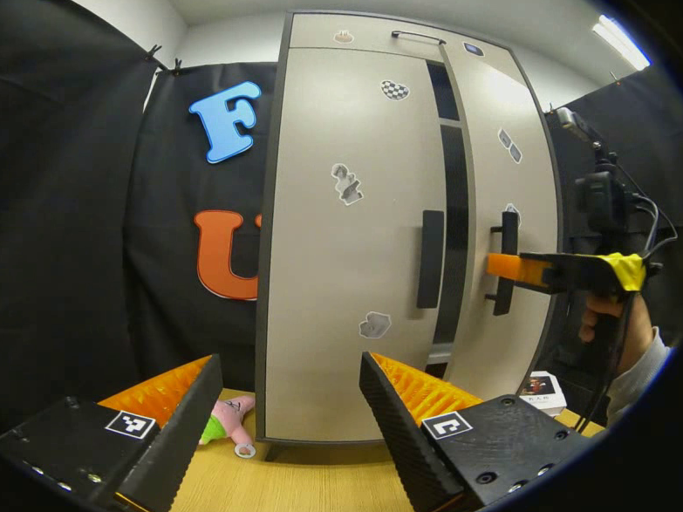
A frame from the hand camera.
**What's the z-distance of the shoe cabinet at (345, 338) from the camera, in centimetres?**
37 centimetres

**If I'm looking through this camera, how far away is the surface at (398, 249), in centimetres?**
37 centimetres

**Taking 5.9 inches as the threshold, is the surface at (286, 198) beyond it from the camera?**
yes

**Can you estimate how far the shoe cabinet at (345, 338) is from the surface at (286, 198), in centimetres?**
23 centimetres

